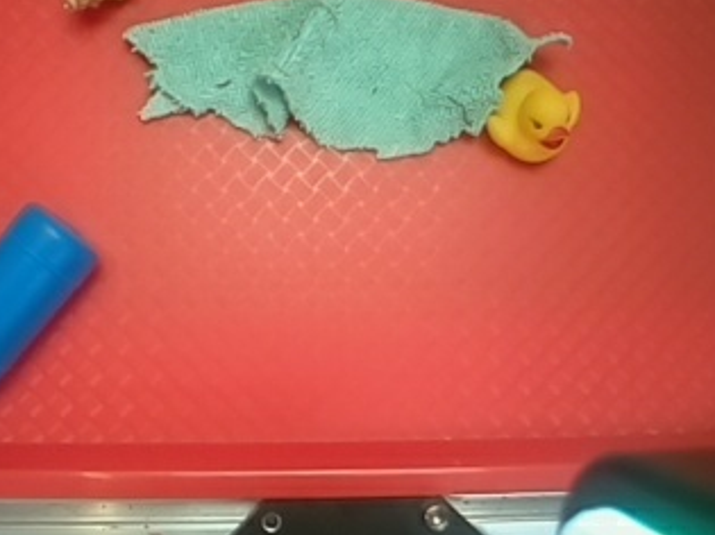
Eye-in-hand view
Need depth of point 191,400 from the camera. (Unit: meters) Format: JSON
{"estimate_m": 0.278}
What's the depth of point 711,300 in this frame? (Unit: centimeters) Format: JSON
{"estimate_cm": 30.6}
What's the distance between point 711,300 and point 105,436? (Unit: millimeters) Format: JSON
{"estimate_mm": 243}
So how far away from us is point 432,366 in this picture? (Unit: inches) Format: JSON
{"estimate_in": 11.4}
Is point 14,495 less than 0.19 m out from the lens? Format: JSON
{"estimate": false}
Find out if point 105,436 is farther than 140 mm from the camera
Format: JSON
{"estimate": true}
